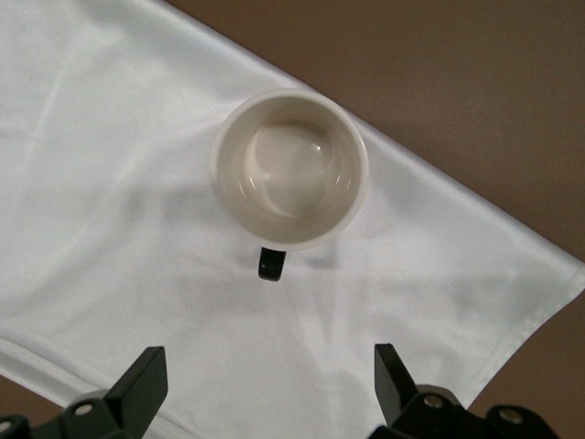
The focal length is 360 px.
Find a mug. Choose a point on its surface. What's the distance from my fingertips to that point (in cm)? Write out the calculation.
Where the fingertips would meet: at (271, 349), depth: about 16.4 cm
Mug: at (289, 157), depth: about 28.8 cm
Ahead = object depth - fingertip depth = 28.8 - 16.4 = 12.4 cm
Right of the fingertips: about 0.6 cm
Down from the fingertips: about -11.1 cm
Total distance = sqrt(ahead^2 + right^2 + down^2) = sqrt(12.4^2 + 0.6^2 + (-11.1)^2) = 16.7 cm
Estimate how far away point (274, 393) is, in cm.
32.4
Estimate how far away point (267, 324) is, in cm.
31.4
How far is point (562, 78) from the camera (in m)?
0.274
